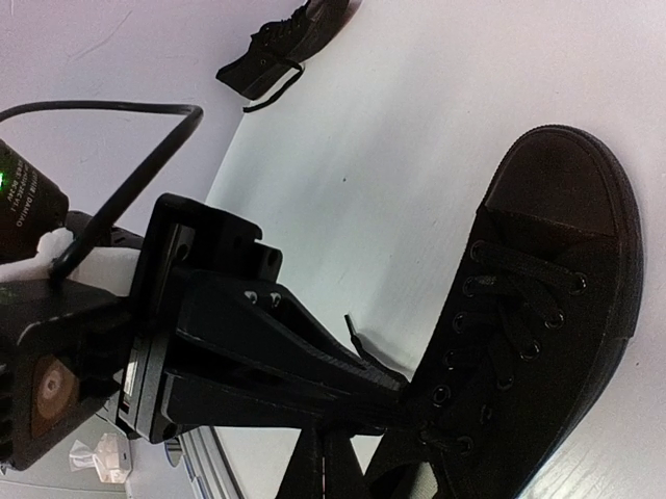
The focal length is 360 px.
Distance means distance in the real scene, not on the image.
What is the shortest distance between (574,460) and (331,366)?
5.25 inches

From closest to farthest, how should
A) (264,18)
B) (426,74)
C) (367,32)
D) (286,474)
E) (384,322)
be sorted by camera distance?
(286,474), (384,322), (426,74), (367,32), (264,18)

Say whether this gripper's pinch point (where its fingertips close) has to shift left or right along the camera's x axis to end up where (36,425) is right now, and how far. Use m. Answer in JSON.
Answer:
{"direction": "left", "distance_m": 0.064}

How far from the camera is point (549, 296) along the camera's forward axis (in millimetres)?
121

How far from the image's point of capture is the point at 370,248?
26.7 cm

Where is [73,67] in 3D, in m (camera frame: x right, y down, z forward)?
(-0.392, -0.285, 0.412)

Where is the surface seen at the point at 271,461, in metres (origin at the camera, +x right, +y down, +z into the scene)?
(-0.051, 0.198, 0.295)

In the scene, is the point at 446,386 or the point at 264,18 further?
the point at 264,18

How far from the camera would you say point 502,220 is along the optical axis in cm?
14.2

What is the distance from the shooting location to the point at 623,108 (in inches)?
5.41

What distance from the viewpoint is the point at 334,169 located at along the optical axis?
12.85 inches

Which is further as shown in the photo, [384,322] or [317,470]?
[384,322]

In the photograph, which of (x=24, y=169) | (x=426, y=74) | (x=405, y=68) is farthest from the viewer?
(x=405, y=68)

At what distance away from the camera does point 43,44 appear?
0.368 metres

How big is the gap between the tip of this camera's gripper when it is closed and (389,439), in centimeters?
6.9

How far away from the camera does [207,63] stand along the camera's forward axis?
514 millimetres

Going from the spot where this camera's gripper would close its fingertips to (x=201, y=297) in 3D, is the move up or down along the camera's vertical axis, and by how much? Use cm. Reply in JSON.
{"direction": "up", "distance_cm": 3.6}

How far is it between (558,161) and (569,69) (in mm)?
99

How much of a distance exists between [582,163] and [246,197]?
410mm

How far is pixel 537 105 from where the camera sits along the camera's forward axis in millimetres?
182

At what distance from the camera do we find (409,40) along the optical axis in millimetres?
289

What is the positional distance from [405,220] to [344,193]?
0.254ft

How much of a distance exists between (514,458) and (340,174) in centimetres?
26.1

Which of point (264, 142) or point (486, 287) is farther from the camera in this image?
point (264, 142)

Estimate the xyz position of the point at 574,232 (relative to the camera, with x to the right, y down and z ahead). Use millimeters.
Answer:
(98, -7, 118)

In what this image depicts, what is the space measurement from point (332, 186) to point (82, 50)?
46.5 cm

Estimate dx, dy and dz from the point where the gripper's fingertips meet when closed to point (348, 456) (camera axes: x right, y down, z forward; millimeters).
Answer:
(3, -5, -22)
